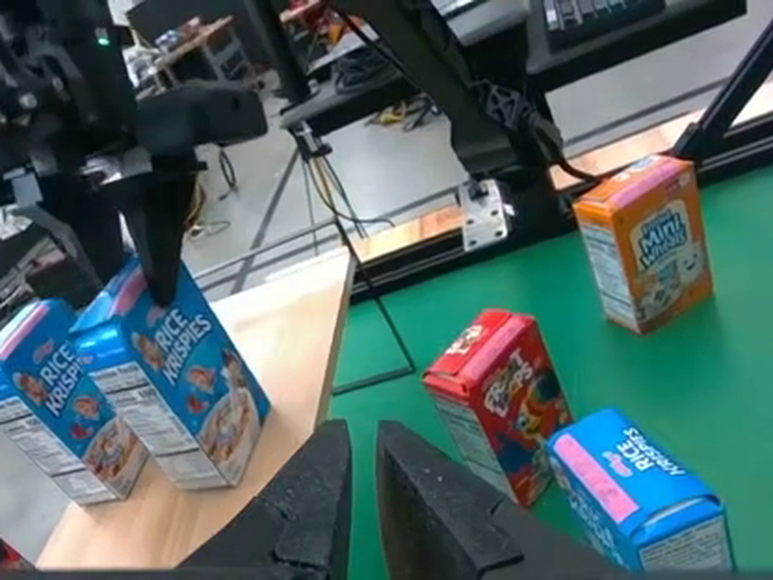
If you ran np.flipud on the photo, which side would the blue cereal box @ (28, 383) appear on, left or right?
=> Left
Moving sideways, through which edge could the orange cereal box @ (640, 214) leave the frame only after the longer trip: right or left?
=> Left
